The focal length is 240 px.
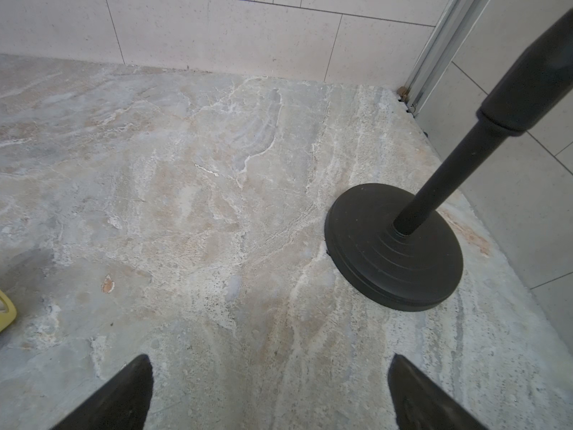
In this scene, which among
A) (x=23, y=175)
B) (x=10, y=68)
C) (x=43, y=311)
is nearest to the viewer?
(x=43, y=311)

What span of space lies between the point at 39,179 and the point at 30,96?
0.14 meters

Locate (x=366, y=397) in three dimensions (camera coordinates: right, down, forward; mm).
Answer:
(50, 108, 152)

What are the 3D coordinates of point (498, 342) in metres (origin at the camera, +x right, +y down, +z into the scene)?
(0.161, 0.091, 0.194)

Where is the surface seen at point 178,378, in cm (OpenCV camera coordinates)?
(-6.6, 9.3, 13.7)

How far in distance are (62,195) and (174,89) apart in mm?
198

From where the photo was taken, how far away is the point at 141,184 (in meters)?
0.22

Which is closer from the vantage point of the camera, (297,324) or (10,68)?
(297,324)

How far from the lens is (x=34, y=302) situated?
0.14 meters

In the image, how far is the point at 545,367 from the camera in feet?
0.62

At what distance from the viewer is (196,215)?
0.21 m

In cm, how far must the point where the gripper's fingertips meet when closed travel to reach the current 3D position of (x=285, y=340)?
7.5

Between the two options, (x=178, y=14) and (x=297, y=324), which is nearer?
(x=297, y=324)

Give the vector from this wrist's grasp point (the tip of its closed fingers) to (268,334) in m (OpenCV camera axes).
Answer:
(-0.006, 0.022, 0.070)

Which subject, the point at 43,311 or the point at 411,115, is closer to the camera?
the point at 43,311

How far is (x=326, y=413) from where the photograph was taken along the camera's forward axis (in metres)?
0.14

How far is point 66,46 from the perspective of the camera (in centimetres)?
31.5

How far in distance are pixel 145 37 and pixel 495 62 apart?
432 mm

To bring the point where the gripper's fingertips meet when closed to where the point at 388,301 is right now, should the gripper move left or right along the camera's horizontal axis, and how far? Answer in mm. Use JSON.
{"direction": "right", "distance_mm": 84}

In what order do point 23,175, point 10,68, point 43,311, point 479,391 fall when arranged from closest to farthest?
1. point 43,311
2. point 479,391
3. point 23,175
4. point 10,68

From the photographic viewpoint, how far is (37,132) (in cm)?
23.5

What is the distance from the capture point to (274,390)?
144 mm

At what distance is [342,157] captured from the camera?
29.7 cm

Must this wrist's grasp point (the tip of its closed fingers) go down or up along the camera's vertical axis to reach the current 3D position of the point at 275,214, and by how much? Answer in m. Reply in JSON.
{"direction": "up", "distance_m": 0.055}

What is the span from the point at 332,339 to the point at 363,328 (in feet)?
0.09

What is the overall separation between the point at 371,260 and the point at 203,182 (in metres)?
0.17

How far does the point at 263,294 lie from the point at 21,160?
0.26m
